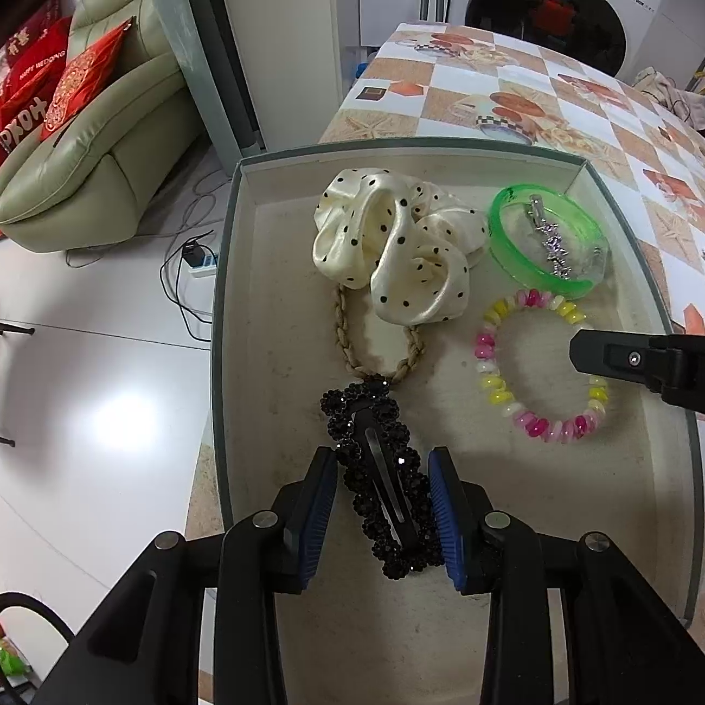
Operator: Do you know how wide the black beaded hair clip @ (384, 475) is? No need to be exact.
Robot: 0.03 metres
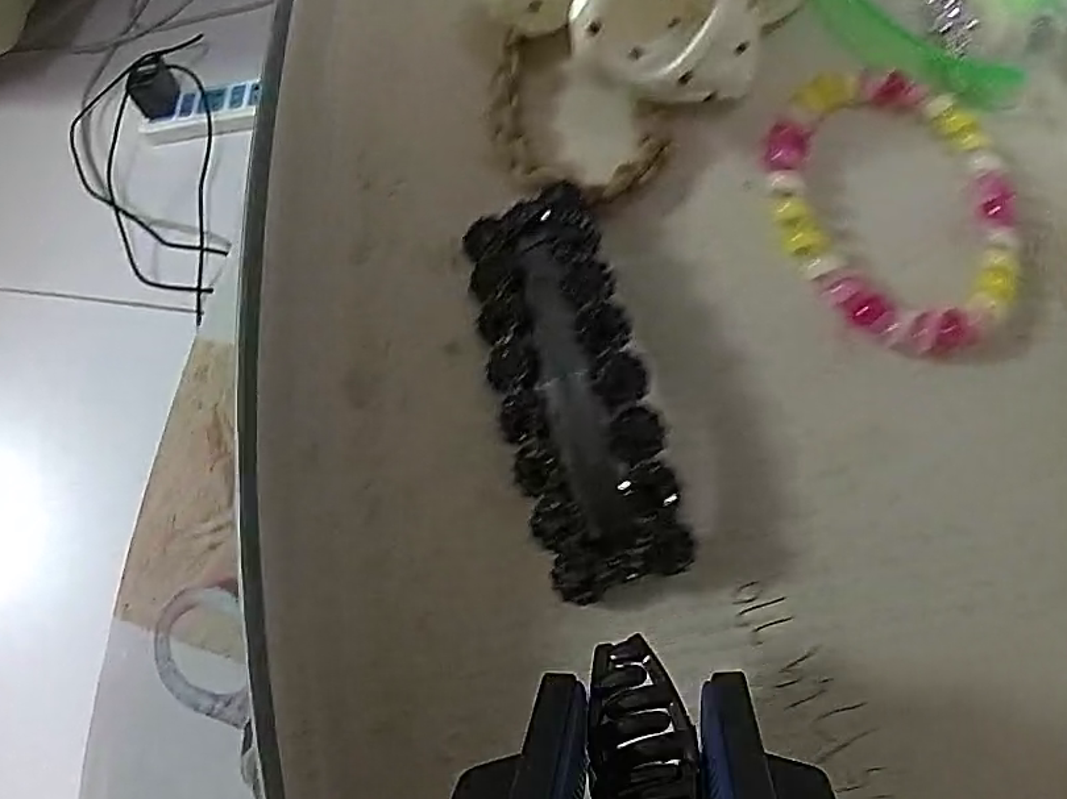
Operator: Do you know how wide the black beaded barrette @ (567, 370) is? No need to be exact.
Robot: 0.03 metres
